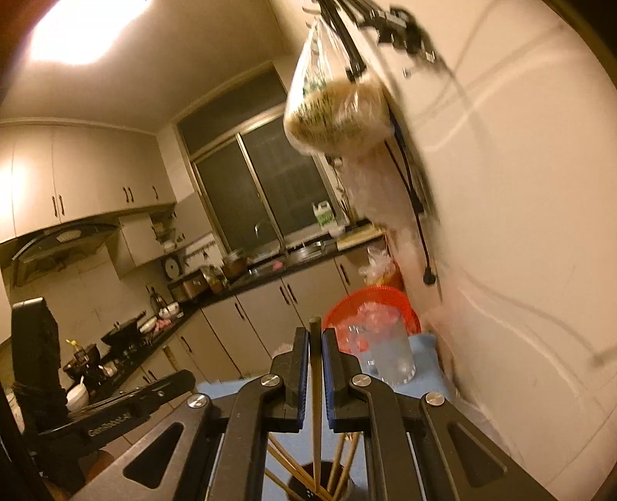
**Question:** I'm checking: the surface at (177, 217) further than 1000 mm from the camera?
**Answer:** yes

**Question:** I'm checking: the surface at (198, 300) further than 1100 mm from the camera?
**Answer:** yes

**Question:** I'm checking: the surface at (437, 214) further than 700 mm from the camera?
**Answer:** no

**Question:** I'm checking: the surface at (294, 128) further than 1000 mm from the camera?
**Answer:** no

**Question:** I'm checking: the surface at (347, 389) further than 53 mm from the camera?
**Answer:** yes

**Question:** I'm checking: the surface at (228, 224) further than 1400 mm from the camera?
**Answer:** yes

